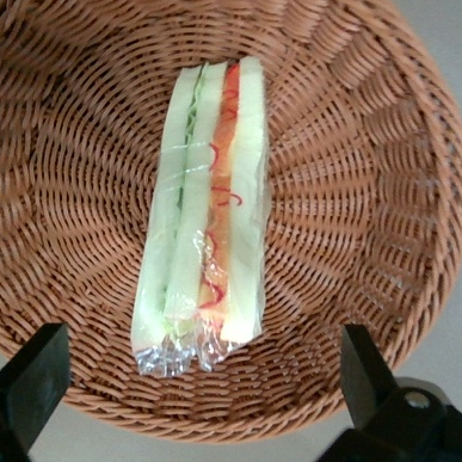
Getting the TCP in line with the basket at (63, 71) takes 9 cm left and 10 cm up.
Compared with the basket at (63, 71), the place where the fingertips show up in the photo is lower.
